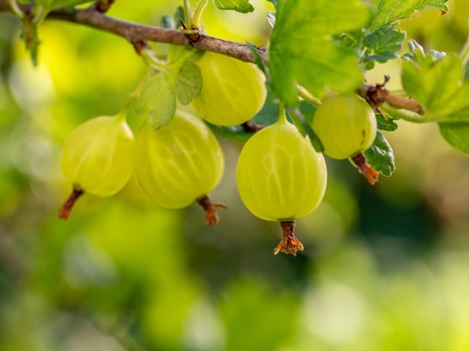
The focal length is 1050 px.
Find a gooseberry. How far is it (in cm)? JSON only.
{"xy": [281, 177], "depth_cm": 19.9}
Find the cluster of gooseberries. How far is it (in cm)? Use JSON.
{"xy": [200, 155], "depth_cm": 21.6}
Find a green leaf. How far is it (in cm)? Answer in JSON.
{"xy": [461, 90], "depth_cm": 18.3}
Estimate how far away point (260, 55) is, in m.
0.194
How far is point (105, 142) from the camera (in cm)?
22.4
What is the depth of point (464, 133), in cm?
19.2
